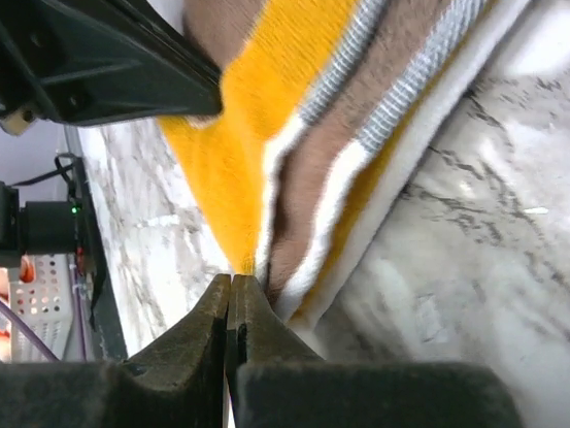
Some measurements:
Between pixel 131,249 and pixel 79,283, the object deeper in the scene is pixel 79,283.
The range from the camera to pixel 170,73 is 17.5 cm.
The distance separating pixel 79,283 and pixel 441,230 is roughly 55.0 cm.
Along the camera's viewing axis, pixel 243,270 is 15.9 cm out.
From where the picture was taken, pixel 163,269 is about 27.7 cm away.
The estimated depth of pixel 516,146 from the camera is 8.9 cm.
